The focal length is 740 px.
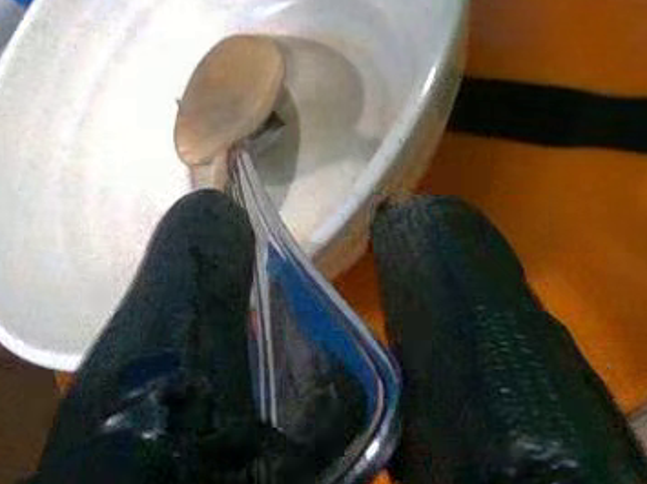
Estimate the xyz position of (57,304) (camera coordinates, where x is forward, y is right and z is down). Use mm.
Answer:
(198, -72, 17)

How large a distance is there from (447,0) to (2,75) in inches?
5.98

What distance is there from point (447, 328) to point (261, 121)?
0.449 ft

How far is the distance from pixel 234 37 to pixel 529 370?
0.170 m

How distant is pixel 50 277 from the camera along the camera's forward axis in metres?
0.206

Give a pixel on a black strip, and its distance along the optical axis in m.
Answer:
[587, 117], 0.180 m

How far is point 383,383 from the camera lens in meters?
0.077

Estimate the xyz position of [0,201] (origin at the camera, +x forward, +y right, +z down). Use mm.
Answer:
(215, -97, -12)

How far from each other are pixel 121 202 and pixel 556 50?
0.439 ft

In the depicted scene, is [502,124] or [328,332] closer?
[328,332]

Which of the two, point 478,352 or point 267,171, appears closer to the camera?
point 478,352

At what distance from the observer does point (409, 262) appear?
3.35 inches

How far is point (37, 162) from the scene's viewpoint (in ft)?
0.735

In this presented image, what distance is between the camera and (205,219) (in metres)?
0.087

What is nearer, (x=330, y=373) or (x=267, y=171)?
(x=330, y=373)

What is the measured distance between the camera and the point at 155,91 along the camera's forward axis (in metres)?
0.236

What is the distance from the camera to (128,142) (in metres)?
0.233

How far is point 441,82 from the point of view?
0.130 metres
